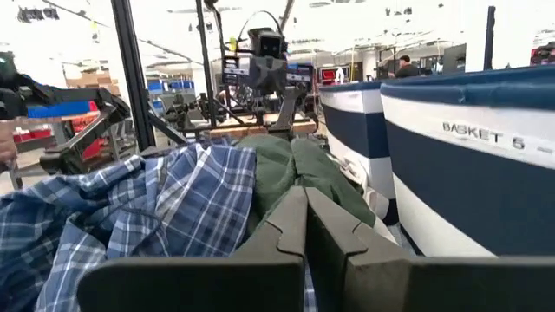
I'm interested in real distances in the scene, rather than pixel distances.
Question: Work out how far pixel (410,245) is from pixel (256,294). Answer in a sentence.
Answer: The real-world distance between pixel (410,245) and pixel (256,294) is approximately 333 mm.

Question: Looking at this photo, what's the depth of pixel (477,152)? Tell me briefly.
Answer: Pixel (477,152) appears at a camera distance of 159 mm.

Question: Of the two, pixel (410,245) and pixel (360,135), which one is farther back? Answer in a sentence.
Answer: Between pixel (360,135) and pixel (410,245), the one that lies farther from the camera is pixel (360,135).

